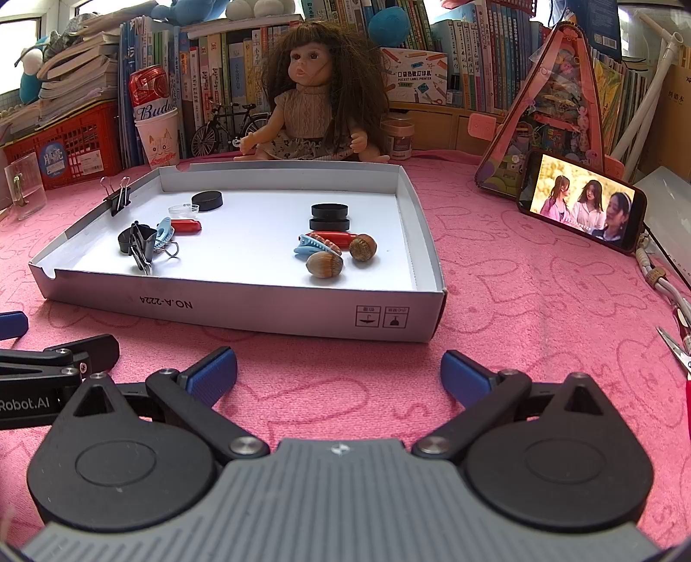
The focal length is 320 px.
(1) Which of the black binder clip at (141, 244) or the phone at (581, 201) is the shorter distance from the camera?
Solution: The black binder clip is closer to the camera.
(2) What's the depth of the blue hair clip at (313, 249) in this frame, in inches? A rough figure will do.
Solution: That's 9 in.
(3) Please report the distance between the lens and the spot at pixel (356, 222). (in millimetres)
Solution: Depth: 287 mm.
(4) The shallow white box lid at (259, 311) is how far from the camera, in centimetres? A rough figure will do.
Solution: The shallow white box lid at (259, 311) sits about 17 cm away.
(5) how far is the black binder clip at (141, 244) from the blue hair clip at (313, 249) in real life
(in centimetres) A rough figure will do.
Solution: approx 13 cm
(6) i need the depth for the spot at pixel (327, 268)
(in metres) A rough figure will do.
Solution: Depth: 0.21 m.
